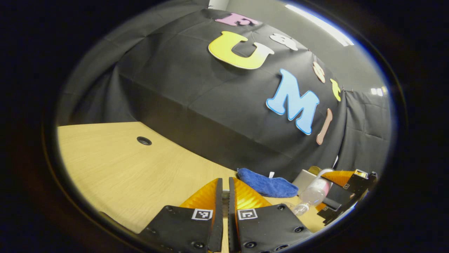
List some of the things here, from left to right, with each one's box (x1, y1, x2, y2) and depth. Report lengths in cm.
- yellow letter U: [208, 31, 274, 69], 43.6 cm
- blue cloth: [237, 168, 299, 198], 42.0 cm
- blue letter M: [266, 69, 319, 135], 51.8 cm
- white box: [292, 169, 316, 195], 48.8 cm

